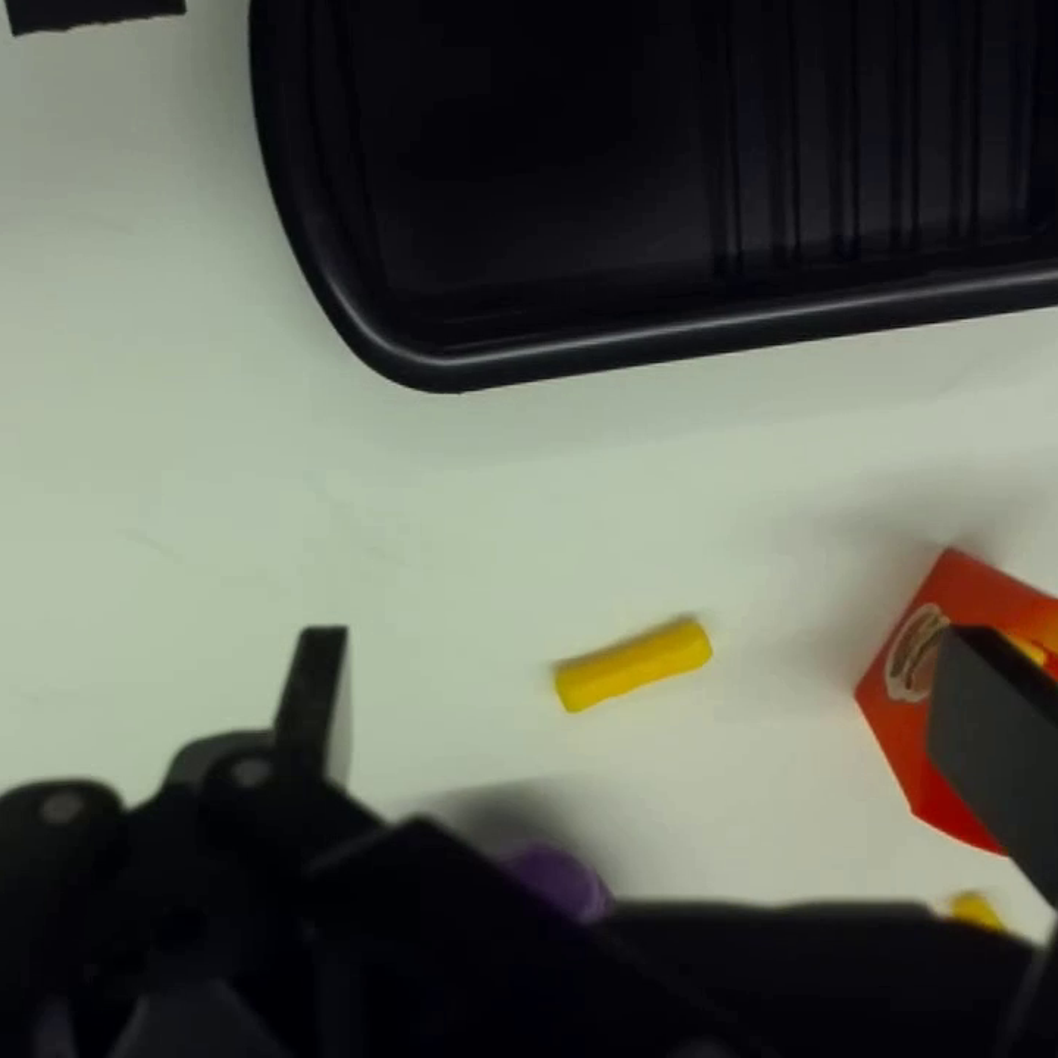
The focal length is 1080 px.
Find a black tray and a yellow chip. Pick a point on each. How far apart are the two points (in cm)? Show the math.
Black tray: pixel (538, 163), depth ~ 31.8 cm
Yellow chip: pixel (634, 666), depth ~ 36.5 cm
Difference in the image plane ~ 15.9 cm
Depth difference = 36.5 - 31.8 = 4.7 cm
Straight-line distance = sqrt(difference in the image plane**2 + depth difference**2) = sqrt(15.9**2 + 4.7**2) = 16.6 cm
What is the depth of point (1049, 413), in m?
0.347
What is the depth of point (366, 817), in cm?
10.3
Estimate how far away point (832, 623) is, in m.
0.370
